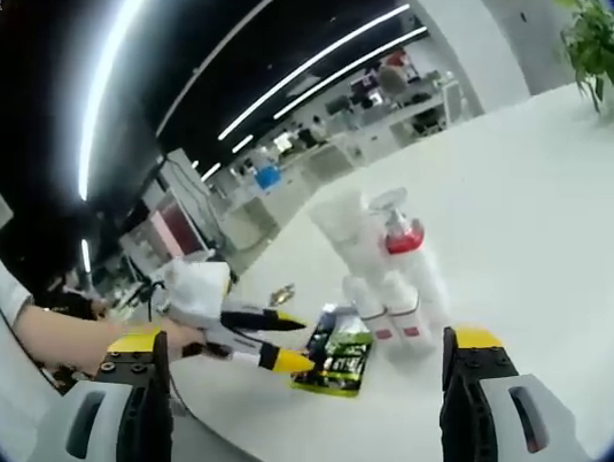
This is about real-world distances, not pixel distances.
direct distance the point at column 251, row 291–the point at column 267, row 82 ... 168.8 inches
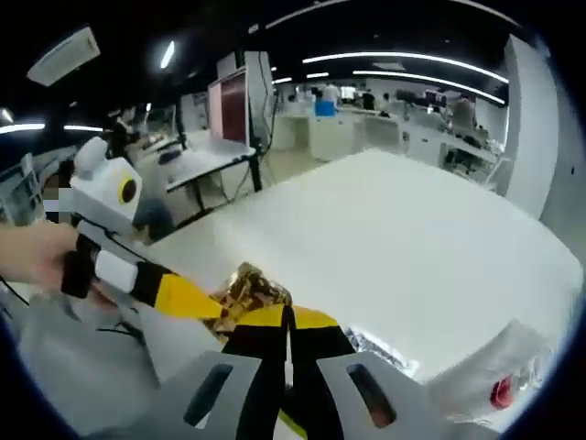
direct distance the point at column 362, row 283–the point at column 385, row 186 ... 15.9 inches
